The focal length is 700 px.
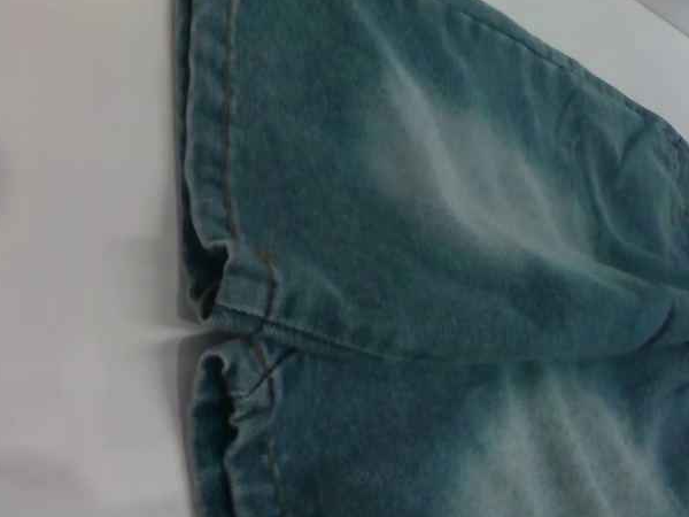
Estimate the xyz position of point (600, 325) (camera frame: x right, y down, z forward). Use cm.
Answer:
(10.8, 2.8, 29.9)

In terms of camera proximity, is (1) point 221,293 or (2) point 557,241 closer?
(1) point 221,293

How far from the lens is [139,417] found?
0.608 ft

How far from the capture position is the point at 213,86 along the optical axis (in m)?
0.230

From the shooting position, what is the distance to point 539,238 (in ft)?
1.066

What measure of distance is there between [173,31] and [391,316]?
119 mm

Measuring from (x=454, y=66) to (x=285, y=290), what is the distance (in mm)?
168

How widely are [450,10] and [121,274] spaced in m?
0.210

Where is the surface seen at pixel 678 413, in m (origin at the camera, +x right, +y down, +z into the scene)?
(0.177, 0.082, 0.379)

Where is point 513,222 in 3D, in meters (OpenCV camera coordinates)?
(0.078, -0.017, 0.323)

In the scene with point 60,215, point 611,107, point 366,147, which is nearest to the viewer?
point 60,215

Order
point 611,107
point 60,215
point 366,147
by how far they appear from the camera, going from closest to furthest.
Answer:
point 60,215 < point 366,147 < point 611,107

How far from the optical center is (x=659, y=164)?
0.449m

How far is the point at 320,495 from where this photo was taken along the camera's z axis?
0.210 metres

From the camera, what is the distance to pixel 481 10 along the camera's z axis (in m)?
0.344

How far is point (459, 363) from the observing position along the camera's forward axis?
0.270m

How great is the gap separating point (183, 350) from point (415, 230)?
4.07 inches

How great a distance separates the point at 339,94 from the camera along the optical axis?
262mm

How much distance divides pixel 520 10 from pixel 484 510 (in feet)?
0.942

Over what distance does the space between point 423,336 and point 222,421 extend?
3.04 inches

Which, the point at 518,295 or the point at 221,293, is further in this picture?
the point at 518,295

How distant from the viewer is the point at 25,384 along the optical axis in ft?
0.554

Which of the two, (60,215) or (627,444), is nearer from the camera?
(60,215)
